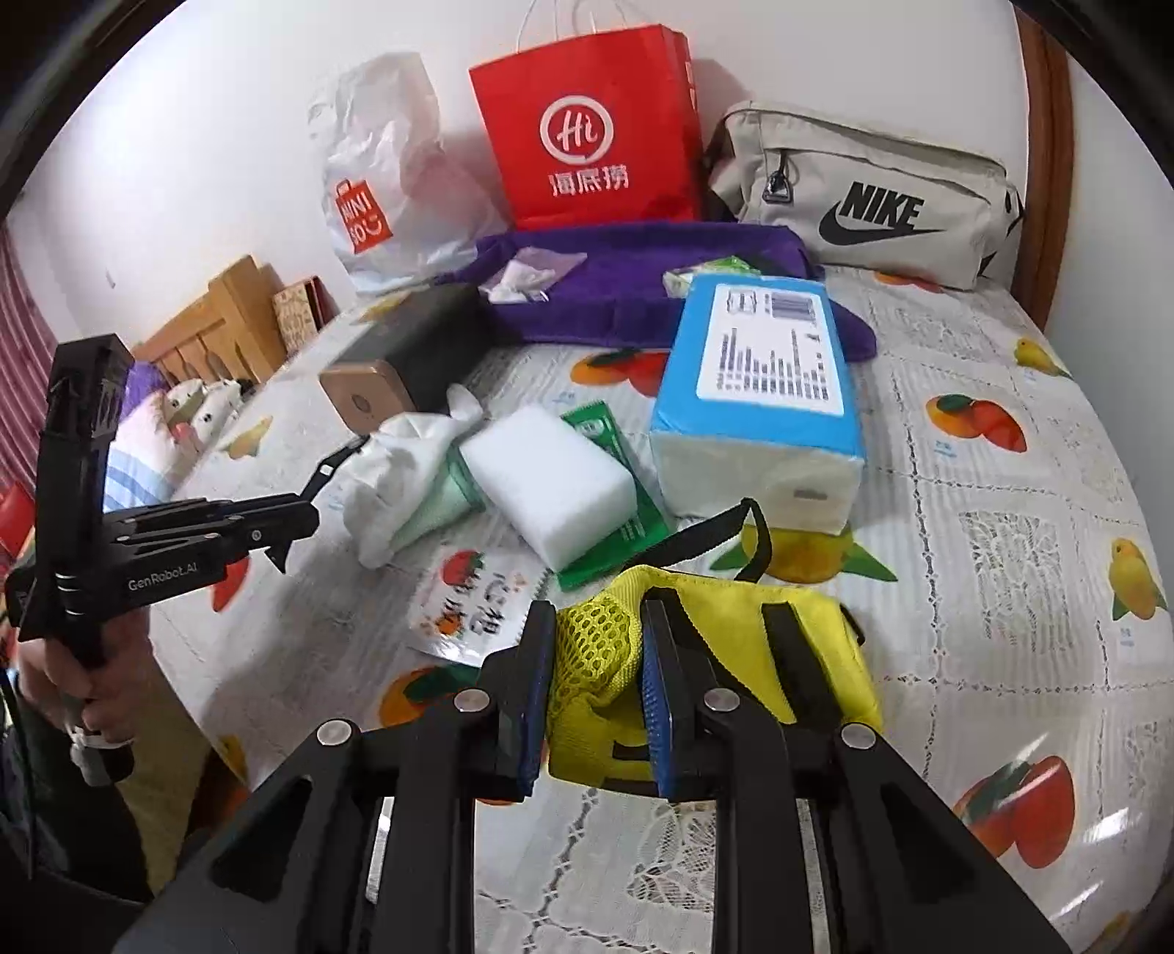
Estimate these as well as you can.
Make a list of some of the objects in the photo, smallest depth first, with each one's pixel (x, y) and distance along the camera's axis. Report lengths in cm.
1. blue tissue pack: [756, 400], 17.5 cm
2. white sponge: [562, 492], 19.0 cm
3. white plastic packet: [469, 605], 19.6 cm
4. crumpled white plastic bag: [381, 486], 22.8 cm
5. green packet: [596, 422], 27.2 cm
6. dark brown box: [408, 359], 27.2 cm
7. green packet: [676, 283], 32.7 cm
8. purple cloth: [765, 235], 38.0 cm
9. white plastic packet: [527, 277], 41.0 cm
10. white plastic packet: [398, 211], 41.8 cm

